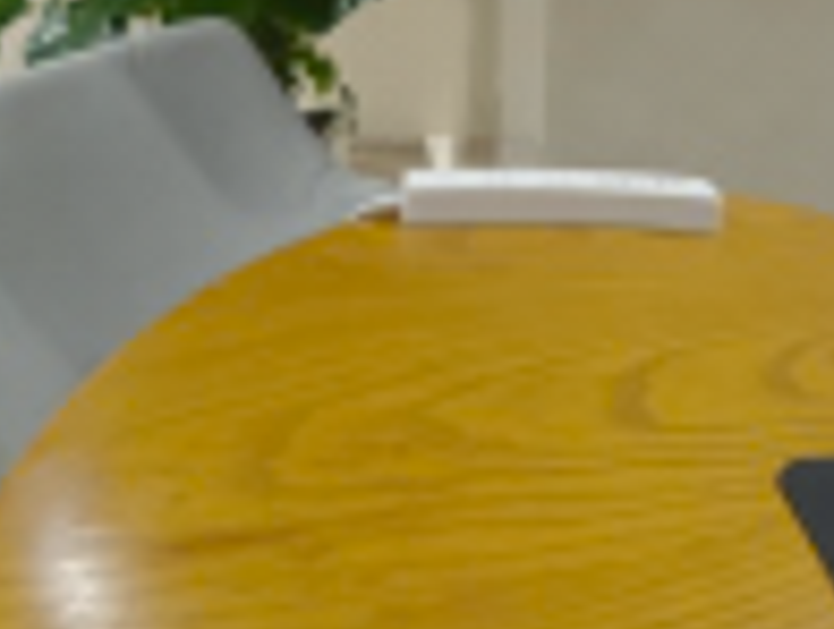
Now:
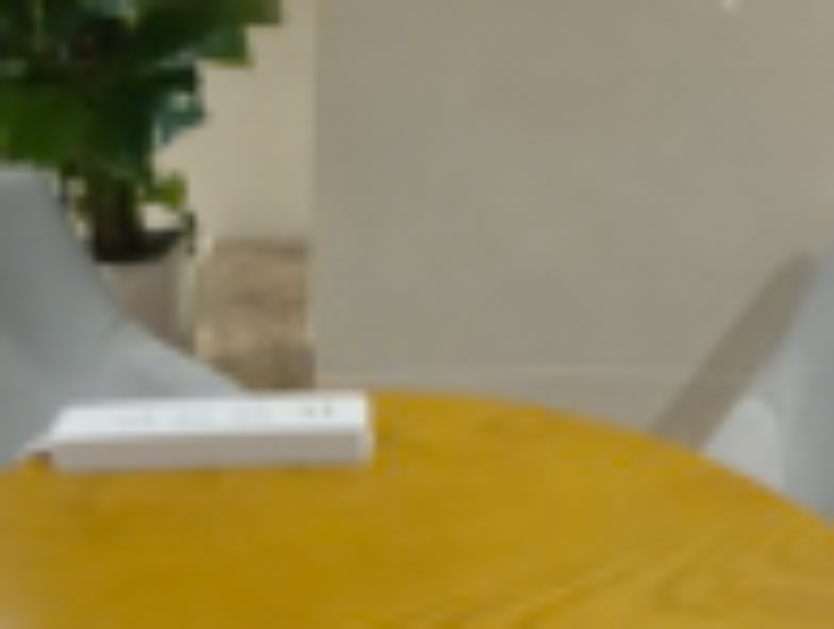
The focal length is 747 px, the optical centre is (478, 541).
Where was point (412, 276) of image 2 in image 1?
[634, 126]
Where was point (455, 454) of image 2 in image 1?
[784, 237]
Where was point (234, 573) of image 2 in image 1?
[650, 296]
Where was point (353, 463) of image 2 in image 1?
[707, 228]
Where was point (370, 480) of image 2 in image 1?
[715, 245]
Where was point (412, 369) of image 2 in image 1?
hidden
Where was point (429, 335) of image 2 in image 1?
hidden
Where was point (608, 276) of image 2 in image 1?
[804, 142]
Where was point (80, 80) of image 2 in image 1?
out of view
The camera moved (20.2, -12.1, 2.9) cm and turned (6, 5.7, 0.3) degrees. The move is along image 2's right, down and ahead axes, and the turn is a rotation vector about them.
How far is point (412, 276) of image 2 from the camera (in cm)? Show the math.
Same point in image 1: (634, 126)
Lens distortion: too large to triangulate
Depth ≈ 91.9 cm
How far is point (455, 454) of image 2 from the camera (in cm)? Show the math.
Same point in image 1: (784, 237)
Lens distortion: too large to triangulate
Depth ≈ 53.0 cm
